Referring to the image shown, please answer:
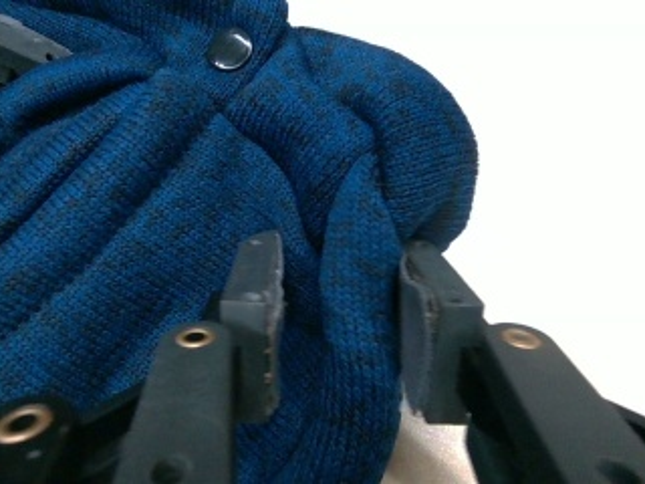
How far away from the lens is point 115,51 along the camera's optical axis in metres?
0.10

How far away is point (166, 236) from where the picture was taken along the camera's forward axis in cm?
8.7

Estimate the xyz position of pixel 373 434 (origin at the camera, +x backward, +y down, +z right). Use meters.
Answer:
(-0.085, 0.037, 0.010)

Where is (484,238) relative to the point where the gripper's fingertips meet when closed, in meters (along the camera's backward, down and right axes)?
(-0.020, -0.007, 0.046)

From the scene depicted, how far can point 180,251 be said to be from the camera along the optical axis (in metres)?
0.09

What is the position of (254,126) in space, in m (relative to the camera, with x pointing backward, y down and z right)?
(-0.094, -0.025, -0.015)

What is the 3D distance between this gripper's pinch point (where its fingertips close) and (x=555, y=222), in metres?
0.07

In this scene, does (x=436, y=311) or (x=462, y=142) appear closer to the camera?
(x=436, y=311)

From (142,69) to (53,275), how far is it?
48 mm

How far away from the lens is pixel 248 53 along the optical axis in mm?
94

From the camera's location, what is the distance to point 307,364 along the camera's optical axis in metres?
0.09

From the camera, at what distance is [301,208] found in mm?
92

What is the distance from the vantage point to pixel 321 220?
0.09 meters

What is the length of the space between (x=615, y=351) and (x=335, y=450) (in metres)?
0.08

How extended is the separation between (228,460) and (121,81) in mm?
81

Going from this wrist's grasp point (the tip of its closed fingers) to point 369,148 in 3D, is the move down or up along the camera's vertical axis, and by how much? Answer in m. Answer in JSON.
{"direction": "up", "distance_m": 0.026}

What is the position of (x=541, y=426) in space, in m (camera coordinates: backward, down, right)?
(-0.054, 0.022, 0.026)

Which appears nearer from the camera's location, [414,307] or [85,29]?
[414,307]

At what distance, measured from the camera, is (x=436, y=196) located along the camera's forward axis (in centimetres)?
9.1

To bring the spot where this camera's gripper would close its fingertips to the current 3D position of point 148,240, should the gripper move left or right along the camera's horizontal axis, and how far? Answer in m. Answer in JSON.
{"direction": "left", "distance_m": 0.037}

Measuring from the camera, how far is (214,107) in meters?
0.09

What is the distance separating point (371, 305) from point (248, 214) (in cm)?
3.2

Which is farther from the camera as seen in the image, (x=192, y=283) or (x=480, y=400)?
(x=192, y=283)

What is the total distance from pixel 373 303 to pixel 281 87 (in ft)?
0.16

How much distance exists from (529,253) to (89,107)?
0.12 meters
